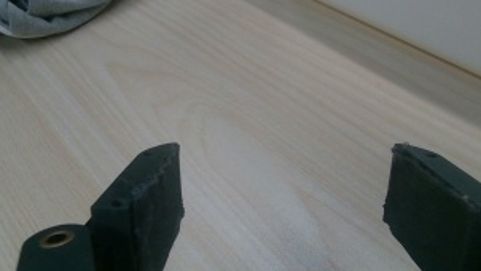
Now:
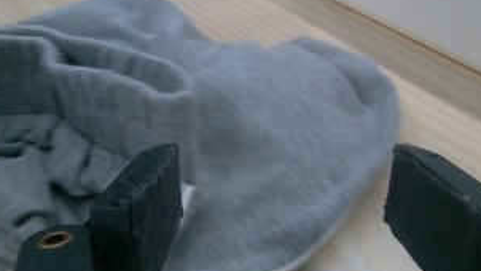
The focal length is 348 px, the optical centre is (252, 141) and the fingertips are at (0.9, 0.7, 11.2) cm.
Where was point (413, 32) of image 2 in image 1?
[385, 25]
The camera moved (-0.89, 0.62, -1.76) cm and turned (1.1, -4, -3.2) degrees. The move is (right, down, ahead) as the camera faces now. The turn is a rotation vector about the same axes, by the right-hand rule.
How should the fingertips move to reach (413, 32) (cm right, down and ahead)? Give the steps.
In image 1: (385, 25)
Lens distortion: small
Corrected for the turn = (385, 25) rotated by (-1.1, 4, 3.2) degrees = (419, 37)
Shift in x = 419 - 413 = 6 px, too small to triangulate
Estimated depth ≈ 23.7 cm
Right of the camera = (x - centre x) · depth / focal length = (413 - 252) · 23.7 / 348 = 11.0 cm
Down from the camera = (y - centre y) · depth / focal length = (32 - 141) · 23.7 / 348 = -7.4 cm
Offset = (right, down, depth) - fingertips = (11.0, -7.4, 23.7) - (0.9, 0.7, 11.2) = (10.1, -8.1, 12.5) cm
Between the fingers? no
